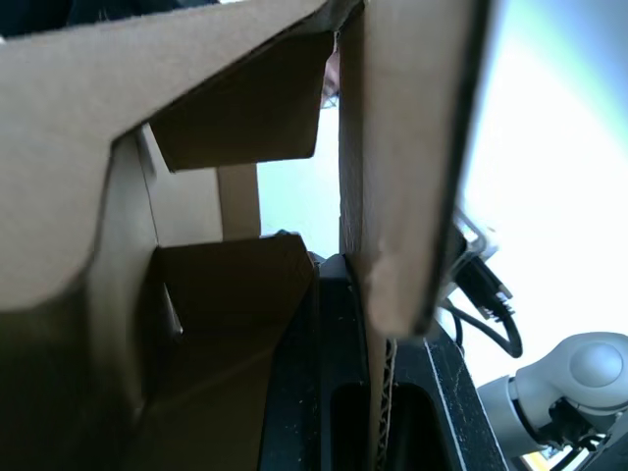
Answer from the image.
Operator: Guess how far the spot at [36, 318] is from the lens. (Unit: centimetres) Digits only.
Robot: 7.9
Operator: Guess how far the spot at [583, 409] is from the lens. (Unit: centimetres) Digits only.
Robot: 29.6
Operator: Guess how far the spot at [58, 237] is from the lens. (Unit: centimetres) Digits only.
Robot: 6.0
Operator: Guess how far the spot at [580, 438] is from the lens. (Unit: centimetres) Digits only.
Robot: 30.2
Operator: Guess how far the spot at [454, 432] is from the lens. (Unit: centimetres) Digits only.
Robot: 5.6
